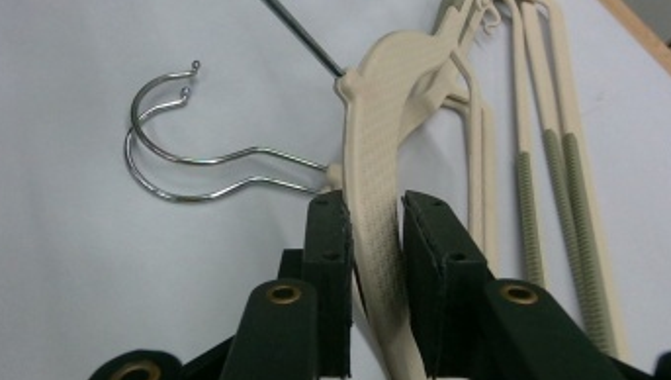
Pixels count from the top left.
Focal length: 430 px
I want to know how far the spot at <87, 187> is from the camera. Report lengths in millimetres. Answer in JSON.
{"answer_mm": 145}

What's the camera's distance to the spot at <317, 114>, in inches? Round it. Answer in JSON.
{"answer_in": 8}

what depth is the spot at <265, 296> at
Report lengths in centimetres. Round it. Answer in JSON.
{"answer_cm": 7}

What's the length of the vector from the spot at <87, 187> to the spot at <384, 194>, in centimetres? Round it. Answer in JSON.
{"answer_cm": 10}

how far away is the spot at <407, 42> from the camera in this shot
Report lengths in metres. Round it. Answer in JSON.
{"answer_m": 0.14}

